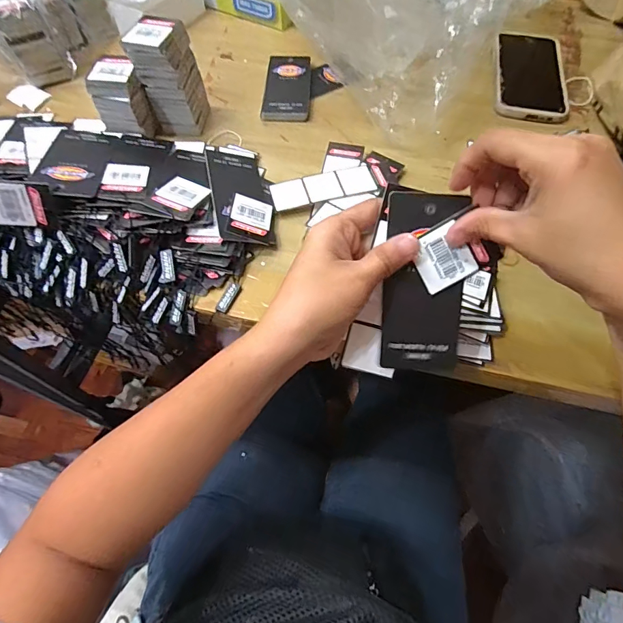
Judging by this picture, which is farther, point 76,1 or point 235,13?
point 235,13

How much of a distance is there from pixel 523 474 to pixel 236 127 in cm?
82.1

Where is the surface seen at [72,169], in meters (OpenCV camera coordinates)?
(-0.197, -0.118, 0.345)

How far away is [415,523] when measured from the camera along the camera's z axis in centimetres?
43.7

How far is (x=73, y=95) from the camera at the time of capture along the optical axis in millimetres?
488

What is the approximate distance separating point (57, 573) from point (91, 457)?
6.4 centimetres

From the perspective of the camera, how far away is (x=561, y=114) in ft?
1.435

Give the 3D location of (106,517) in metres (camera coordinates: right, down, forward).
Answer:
(-0.121, 0.122, 0.255)

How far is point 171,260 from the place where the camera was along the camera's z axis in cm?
33.6

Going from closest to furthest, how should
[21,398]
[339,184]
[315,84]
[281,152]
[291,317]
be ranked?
[291,317]
[339,184]
[281,152]
[315,84]
[21,398]

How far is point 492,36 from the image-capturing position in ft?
1.624

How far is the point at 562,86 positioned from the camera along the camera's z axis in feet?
1.497

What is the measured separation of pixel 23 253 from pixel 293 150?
262 millimetres

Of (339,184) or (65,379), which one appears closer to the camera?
(339,184)

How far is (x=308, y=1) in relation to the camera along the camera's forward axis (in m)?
0.452

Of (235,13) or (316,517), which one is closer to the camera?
(316,517)

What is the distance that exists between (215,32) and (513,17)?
0.400m

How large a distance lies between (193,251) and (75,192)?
10.2 cm

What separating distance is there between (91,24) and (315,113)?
303mm

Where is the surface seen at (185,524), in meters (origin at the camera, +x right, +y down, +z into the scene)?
(-0.124, 0.209, 0.420)

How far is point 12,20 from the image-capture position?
419 millimetres

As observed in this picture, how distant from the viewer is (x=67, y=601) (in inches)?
9.80

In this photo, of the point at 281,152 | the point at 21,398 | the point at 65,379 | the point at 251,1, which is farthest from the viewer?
the point at 21,398
